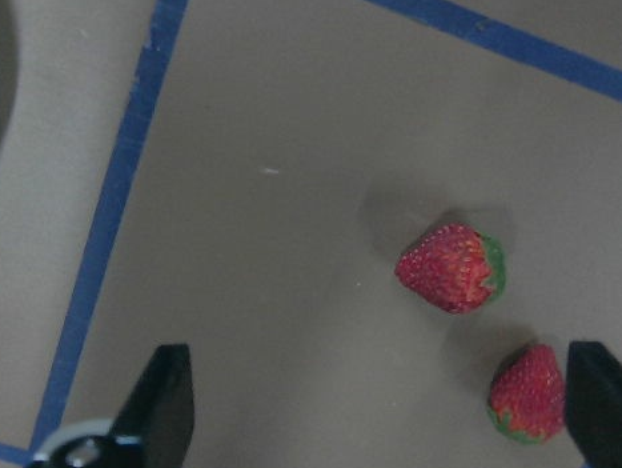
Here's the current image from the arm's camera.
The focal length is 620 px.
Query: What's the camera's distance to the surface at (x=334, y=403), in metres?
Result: 0.272
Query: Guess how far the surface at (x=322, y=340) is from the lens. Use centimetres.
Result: 25.9
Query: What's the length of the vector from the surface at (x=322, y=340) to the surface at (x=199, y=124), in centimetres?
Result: 10.1
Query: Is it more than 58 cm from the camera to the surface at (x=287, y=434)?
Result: No.
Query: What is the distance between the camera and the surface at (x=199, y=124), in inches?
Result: 8.7
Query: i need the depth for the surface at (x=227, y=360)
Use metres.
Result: 0.262
